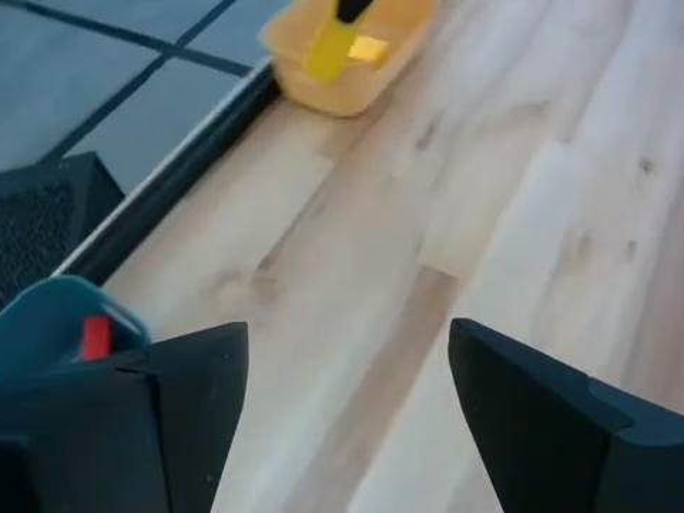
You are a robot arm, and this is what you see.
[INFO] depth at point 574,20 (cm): 45
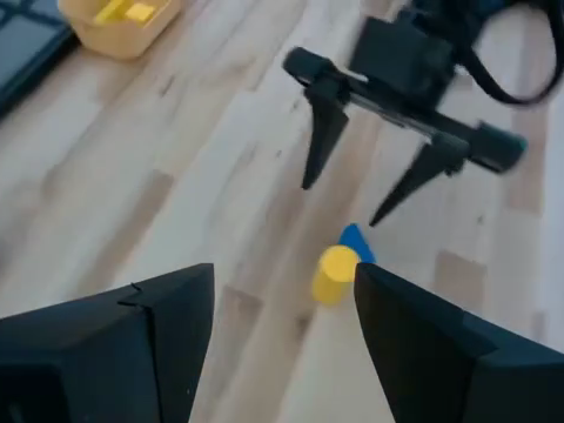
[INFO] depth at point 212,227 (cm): 37
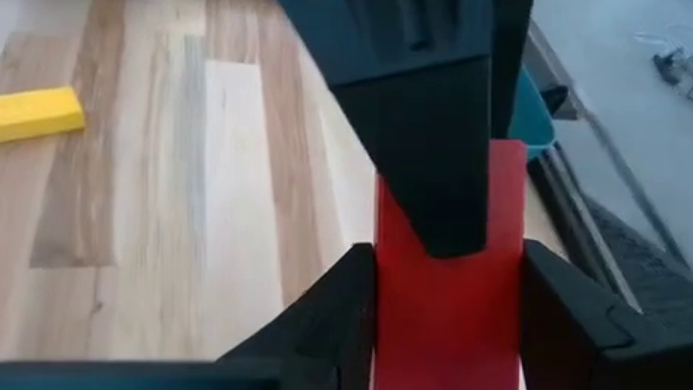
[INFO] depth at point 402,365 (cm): 10
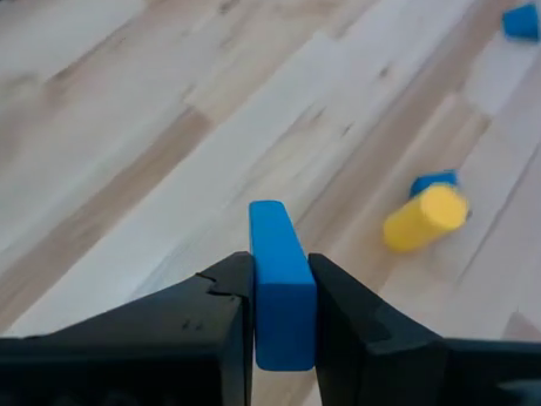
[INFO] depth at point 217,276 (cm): 8
